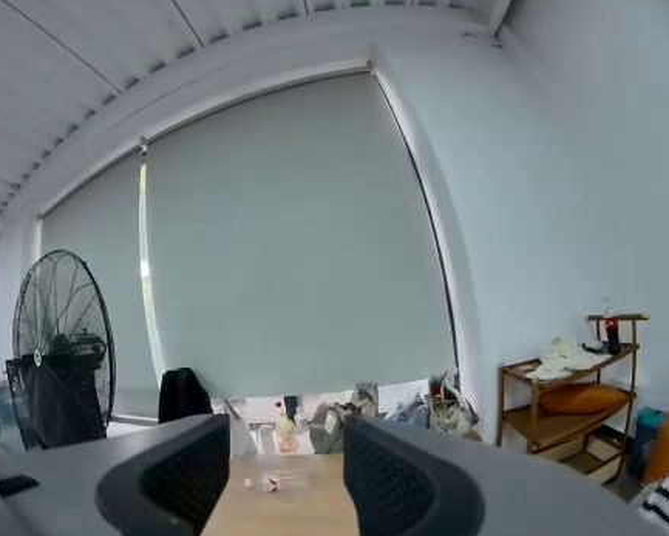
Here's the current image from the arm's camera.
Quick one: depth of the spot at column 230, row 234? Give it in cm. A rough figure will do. Around 126 centimeters.
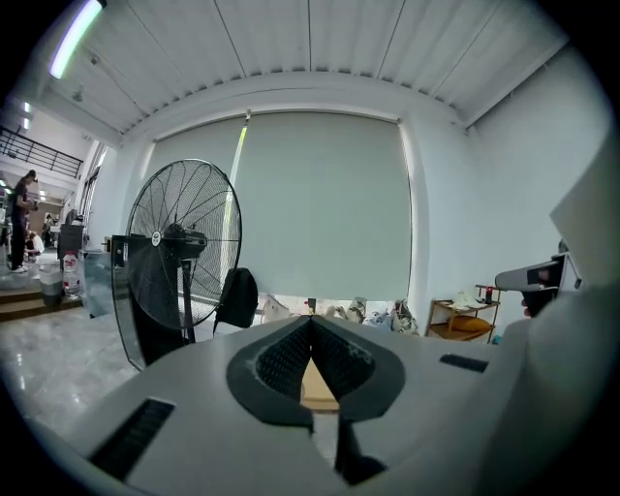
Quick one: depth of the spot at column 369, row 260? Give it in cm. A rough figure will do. Around 121 centimeters.
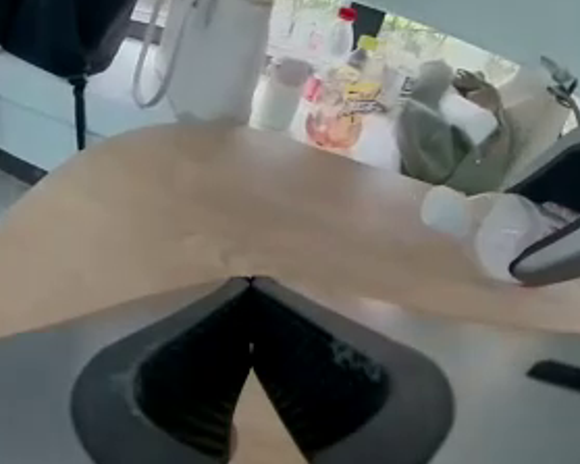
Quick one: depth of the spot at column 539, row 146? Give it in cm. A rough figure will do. Around 44 centimeters.
